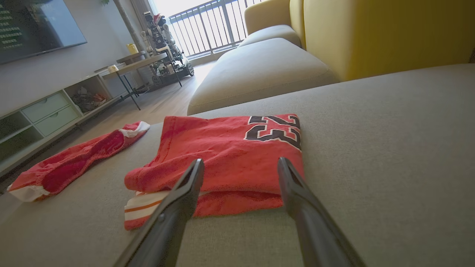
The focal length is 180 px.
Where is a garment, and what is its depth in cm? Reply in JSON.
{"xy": [239, 144], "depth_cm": 20.9}
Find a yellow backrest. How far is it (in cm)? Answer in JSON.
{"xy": [373, 37], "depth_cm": 47.5}
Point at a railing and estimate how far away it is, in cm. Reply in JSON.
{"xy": [208, 30], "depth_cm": 367.3}
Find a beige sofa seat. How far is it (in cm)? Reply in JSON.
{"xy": [268, 69], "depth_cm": 71.8}
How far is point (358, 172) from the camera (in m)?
0.191
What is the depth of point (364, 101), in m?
0.294
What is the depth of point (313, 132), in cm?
25.8
